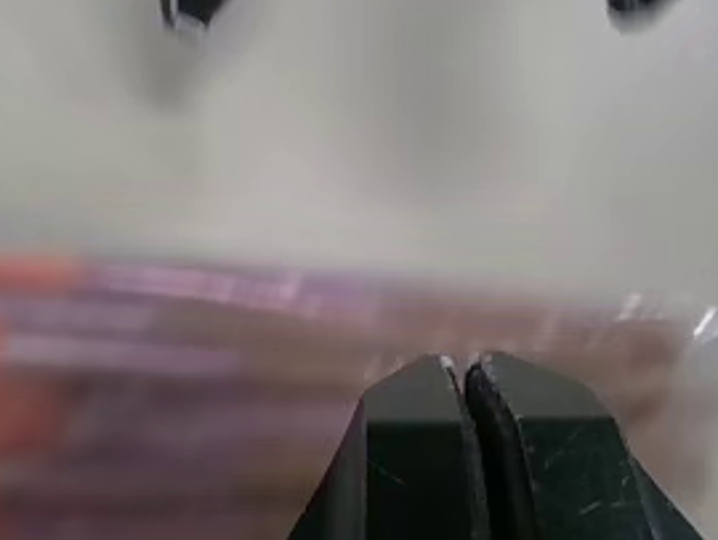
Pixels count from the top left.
Query: Report the depth value at the surface at x=501, y=118. Measure in millimeters. Number only.
Result: 207
Query: How far does the camera sit from the surface at x=426, y=376? Measure in millimeters. Number only.
Result: 91
Query: Checking: how far is the surface at x=83, y=285 from my camera right now? Measure in millimeters. Number only.
Result: 146
Query: 320 millimeters — is the surface at x=317, y=110 closer than that to the camera? Yes or no?
Result: yes
Query: Judging by depth only, is the surface at x=376, y=387 nearer to the viewer than the surface at x=179, y=97? Yes or no?
Result: yes
Query: Say the depth of the surface at x=442, y=235. Measure in millimeters. Number only.
Result: 177
